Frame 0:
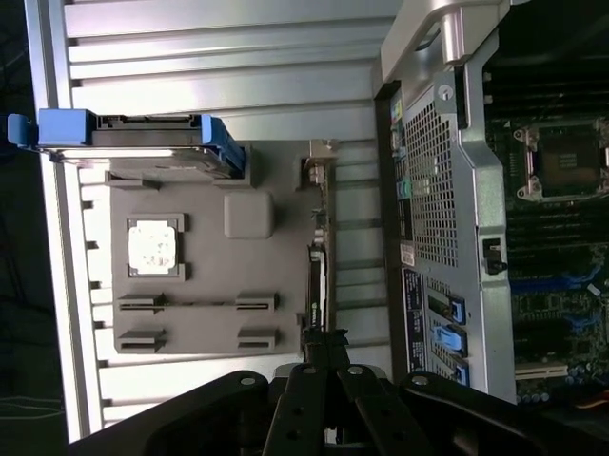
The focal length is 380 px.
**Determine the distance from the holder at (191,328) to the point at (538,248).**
344 mm

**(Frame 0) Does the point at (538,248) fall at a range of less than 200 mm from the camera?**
No

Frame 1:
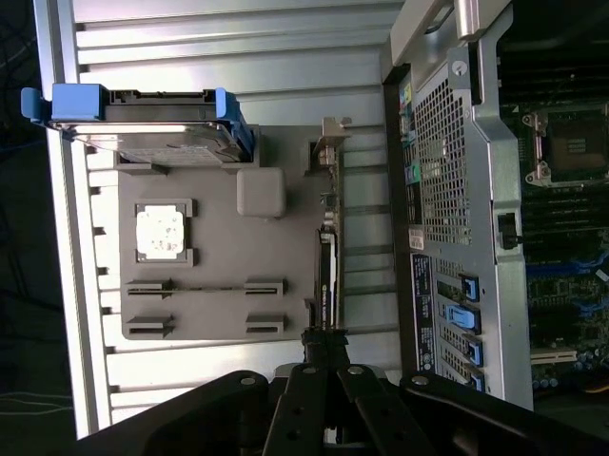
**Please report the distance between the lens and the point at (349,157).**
370 mm

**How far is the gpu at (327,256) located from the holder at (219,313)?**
139 mm

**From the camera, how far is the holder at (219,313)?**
365 mm

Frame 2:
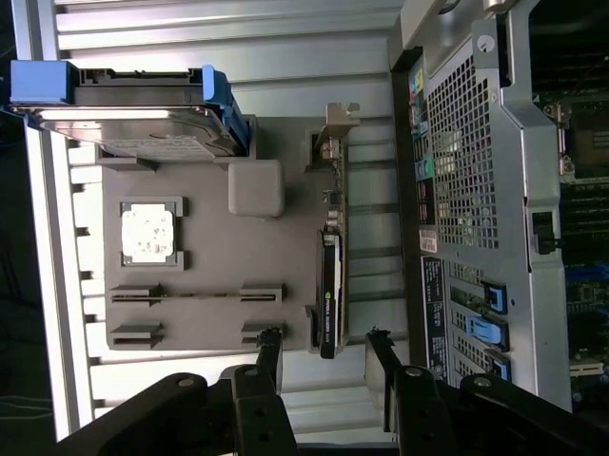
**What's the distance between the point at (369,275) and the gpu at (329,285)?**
93 mm

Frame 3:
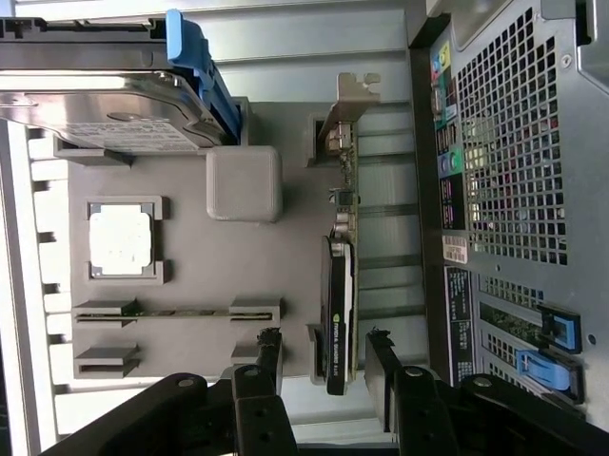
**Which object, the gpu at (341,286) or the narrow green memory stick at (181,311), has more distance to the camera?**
The narrow green memory stick

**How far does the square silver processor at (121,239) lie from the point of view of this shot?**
266 mm

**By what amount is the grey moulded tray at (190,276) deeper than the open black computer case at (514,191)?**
100 mm

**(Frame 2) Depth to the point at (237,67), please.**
336 mm

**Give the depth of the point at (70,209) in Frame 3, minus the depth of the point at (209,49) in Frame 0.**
-86 mm

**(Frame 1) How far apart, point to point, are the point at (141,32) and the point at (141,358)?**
324 mm

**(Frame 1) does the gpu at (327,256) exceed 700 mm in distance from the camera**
No

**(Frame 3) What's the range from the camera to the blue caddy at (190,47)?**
128 mm

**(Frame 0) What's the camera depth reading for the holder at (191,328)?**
365 mm

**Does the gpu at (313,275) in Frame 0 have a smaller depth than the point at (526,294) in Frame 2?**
No

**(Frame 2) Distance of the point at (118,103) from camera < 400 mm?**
Yes

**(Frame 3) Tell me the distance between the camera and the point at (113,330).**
282 mm

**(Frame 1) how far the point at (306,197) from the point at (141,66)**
208 mm

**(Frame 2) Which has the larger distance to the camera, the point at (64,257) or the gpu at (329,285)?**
The point at (64,257)

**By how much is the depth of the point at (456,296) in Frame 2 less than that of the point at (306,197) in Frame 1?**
51 mm

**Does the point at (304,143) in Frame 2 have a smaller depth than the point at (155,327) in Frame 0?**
Yes

